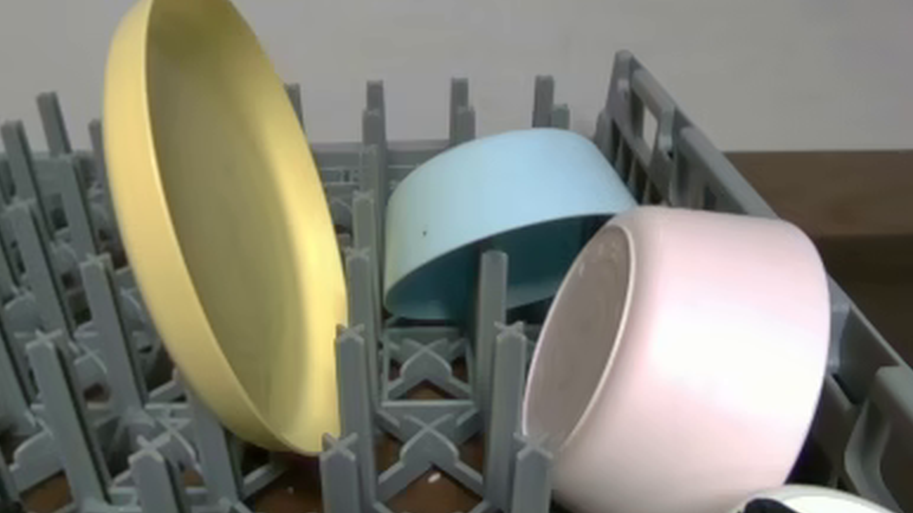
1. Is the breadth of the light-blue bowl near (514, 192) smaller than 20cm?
Yes.
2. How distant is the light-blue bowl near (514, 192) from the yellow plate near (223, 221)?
11.8cm.
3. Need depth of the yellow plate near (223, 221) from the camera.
31.7cm.
